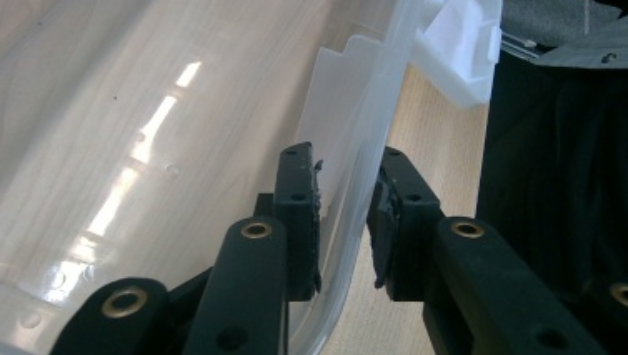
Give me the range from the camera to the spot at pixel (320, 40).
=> roughly 22.9 centimetres
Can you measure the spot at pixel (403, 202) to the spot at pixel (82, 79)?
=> roughly 18.9 centimetres
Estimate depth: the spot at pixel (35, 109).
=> roughly 17.8 centimetres
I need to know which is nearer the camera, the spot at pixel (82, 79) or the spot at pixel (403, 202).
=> the spot at pixel (403, 202)
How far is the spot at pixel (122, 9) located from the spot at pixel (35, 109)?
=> roughly 7.8 centimetres
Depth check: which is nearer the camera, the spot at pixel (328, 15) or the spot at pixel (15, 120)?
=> the spot at pixel (15, 120)
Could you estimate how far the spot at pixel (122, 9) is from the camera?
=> roughly 21.2 centimetres
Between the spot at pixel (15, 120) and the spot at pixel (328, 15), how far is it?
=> roughly 18.7 centimetres
